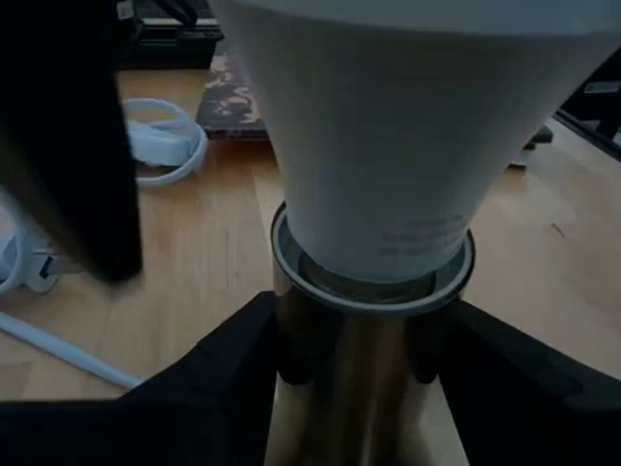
| closer to camera (the spot at pixel <524, 166> vs the spot at pixel <427, 229>) | The spot at pixel <427, 229> |
| closer to camera (the spot at pixel <400, 356> vs the spot at pixel <360, 21>) | The spot at pixel <360, 21> |
| closer to camera (the spot at pixel <241, 272> vs the spot at pixel <194, 364>) | The spot at pixel <194, 364> |
